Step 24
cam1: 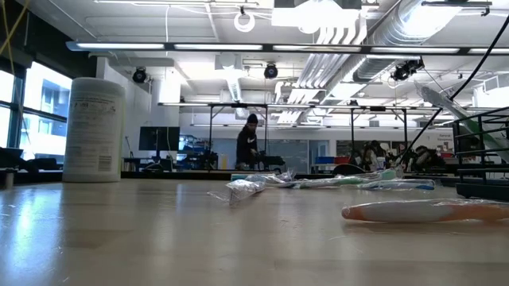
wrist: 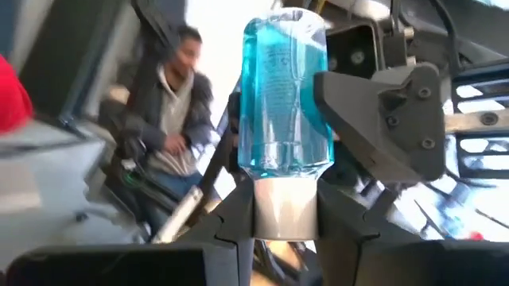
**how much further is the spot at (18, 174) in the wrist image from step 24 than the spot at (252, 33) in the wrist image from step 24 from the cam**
147.4 centimetres

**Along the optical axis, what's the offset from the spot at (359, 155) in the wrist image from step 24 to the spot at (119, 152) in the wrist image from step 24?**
54.9 centimetres

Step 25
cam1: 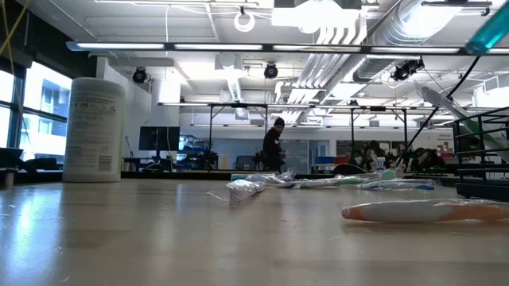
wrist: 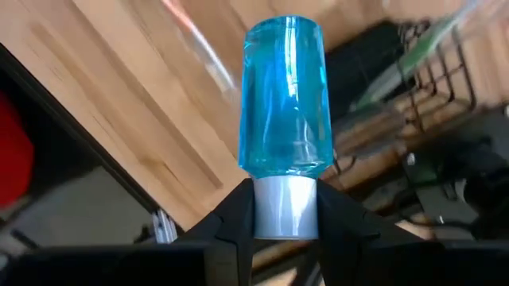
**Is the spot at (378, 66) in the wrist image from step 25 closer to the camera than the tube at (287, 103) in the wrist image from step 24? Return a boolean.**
false

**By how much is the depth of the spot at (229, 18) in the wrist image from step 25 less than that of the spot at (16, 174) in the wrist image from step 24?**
131.5 centimetres

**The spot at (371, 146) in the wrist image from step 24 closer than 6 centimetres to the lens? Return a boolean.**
false

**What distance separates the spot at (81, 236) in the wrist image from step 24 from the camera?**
141.6 centimetres

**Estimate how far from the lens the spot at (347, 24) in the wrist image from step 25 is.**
25.8 centimetres

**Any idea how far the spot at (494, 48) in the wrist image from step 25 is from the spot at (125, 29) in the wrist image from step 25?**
38.2 centimetres

